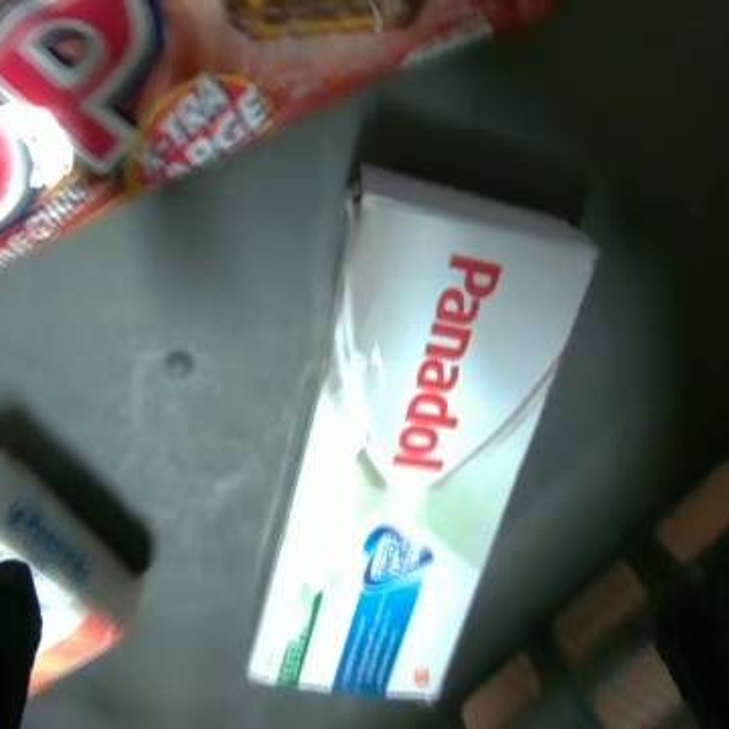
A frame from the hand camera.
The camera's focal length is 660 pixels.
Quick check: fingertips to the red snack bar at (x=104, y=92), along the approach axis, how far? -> Approx. 5.6cm.
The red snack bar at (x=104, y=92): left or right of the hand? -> Left.
